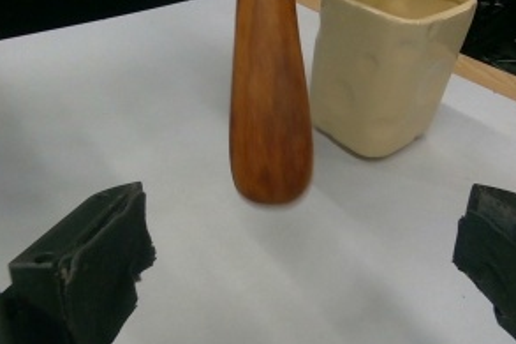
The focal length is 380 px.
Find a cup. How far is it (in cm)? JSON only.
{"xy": [367, 7], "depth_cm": 23.2}
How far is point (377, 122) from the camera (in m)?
0.270
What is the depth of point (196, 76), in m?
0.391
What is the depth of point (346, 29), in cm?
25.0
